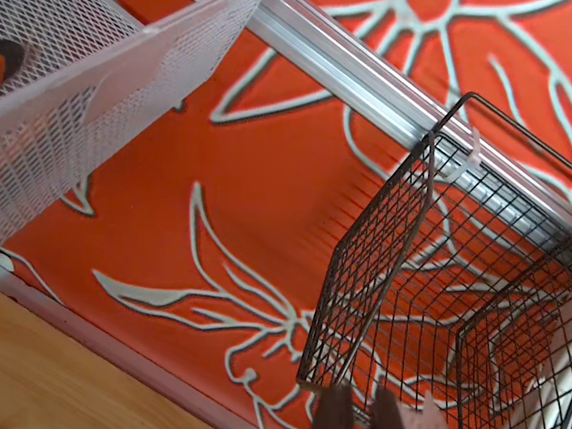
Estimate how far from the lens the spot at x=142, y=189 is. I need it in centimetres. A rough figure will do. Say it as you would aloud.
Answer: forty-five centimetres
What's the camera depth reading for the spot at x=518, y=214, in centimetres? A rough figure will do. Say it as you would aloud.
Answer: thirty-one centimetres
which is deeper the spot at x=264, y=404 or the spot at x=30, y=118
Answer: the spot at x=264, y=404
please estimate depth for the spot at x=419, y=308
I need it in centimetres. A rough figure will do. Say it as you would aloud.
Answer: forty-three centimetres
